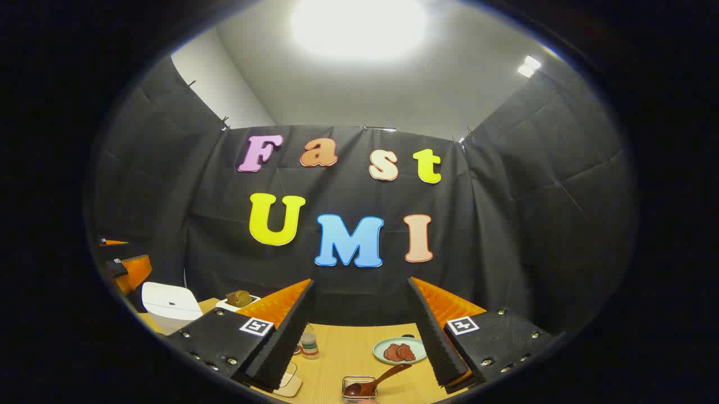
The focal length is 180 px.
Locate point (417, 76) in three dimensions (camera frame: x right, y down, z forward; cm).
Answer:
(63.0, -161.7, 144.8)

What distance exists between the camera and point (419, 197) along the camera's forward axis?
38.76 inches

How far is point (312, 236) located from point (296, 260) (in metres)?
0.161

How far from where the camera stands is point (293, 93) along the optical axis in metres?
1.888

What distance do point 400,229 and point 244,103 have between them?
8.388 feet

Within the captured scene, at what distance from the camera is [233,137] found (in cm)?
99.3

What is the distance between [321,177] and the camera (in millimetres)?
989

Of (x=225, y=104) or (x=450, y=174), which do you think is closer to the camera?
(x=450, y=174)

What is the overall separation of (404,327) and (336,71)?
257.1 cm

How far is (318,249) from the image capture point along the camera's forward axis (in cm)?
85.5

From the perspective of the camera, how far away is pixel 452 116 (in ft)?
6.365

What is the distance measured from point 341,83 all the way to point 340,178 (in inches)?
65.63

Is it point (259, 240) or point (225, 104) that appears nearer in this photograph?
point (259, 240)

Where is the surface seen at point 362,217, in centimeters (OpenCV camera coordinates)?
(0.8, 7.5, 92.4)

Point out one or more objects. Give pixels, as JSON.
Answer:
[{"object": "wooden spoon", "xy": [373, 384]}, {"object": "table", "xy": [347, 347]}]

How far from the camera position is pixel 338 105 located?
2136 millimetres

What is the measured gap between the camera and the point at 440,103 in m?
1.770

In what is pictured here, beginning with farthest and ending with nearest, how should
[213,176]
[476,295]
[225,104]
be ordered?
1. [225,104]
2. [213,176]
3. [476,295]
